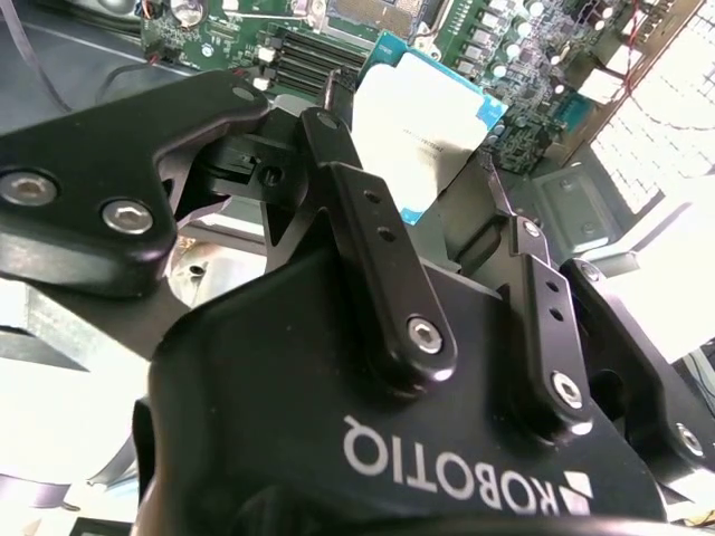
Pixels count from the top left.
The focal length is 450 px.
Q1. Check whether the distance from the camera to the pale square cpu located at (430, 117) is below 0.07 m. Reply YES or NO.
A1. NO.

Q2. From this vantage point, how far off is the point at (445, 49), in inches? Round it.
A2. 12 in.

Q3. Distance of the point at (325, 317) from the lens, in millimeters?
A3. 64 mm.

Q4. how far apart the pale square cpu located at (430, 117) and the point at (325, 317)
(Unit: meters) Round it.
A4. 0.09 m.

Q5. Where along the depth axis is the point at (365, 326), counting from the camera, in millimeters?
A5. 64 mm.

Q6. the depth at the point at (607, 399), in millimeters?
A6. 95 mm.

